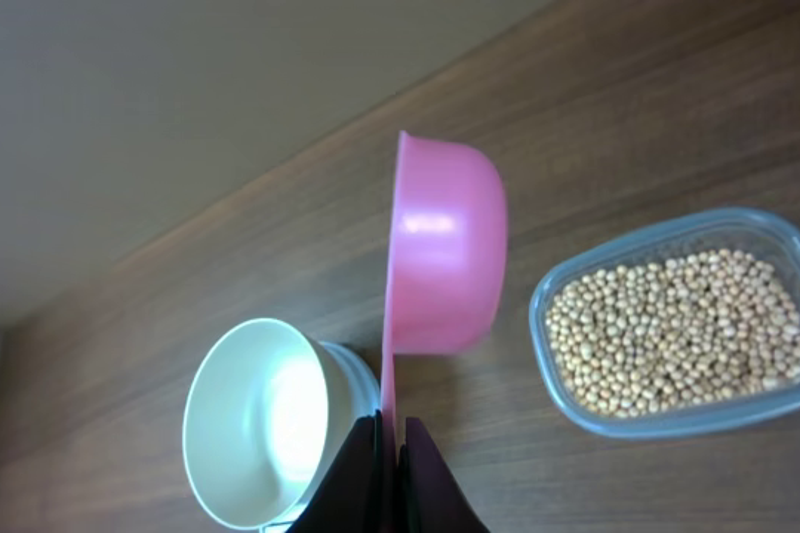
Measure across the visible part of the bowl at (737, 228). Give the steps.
True size: about 12.3 cm
Opposite edges: (665, 223), (720, 430)
Apparent size = sqrt((720 - 665)^2 + (430 - 223)^2) = 214 px
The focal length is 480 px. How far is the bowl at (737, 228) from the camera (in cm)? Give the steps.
Depth = focal length * true size / apparent size = 480 * 12.3 / 214 = 27.6 cm
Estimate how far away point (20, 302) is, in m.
0.854
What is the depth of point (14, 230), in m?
0.666
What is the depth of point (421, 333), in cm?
10.5
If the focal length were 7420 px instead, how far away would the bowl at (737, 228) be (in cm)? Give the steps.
Depth = focal length * true size / apparent size = 7420 * 12.3 / 214 = 426.5 cm
